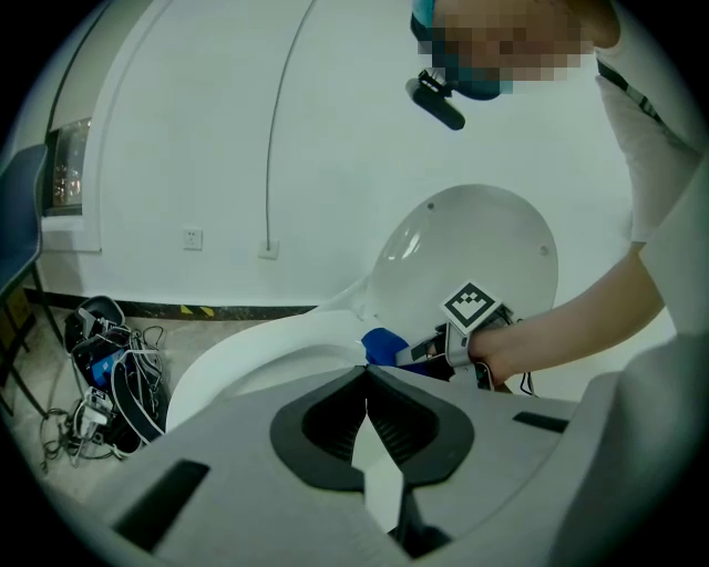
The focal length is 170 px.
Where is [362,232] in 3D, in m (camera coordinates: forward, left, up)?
(0.895, -0.022, 0.283)

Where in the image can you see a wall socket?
[194,238]

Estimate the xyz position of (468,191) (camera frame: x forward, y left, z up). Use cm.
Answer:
(30.9, -24.5, 20.8)

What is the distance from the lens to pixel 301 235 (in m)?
0.749

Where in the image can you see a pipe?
[271, 133]

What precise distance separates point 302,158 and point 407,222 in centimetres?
54.5

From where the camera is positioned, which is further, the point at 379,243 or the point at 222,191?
the point at 379,243

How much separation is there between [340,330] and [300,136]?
75.2 centimetres

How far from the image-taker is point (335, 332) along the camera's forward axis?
1.100 feet

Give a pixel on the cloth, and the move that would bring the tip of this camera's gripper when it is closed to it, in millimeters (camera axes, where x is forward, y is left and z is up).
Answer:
(382, 347), offset (193, -37, -67)

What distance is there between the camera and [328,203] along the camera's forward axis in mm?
734

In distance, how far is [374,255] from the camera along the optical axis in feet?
3.315

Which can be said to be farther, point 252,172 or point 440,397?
point 252,172

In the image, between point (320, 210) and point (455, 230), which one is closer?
point (455, 230)

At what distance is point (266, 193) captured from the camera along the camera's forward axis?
0.589m

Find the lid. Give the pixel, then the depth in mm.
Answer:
(465, 256), 315 mm

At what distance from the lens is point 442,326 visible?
8.83 inches

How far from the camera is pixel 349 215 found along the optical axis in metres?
0.813

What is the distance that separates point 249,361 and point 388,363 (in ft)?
0.767

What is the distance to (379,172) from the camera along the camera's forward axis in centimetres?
76.5

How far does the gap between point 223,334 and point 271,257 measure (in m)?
0.440
